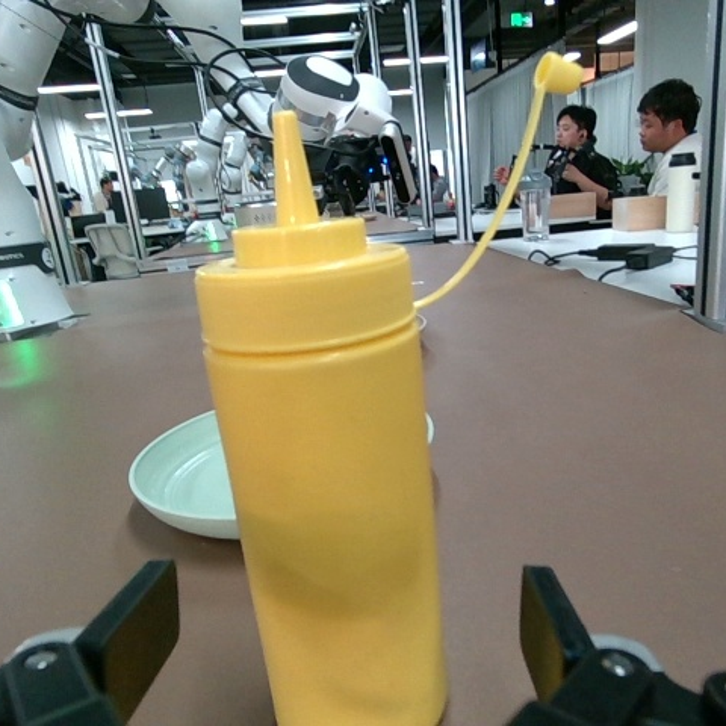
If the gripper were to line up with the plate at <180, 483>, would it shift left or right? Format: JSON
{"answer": "left"}
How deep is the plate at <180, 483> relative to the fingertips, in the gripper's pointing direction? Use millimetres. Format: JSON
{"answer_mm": 214}
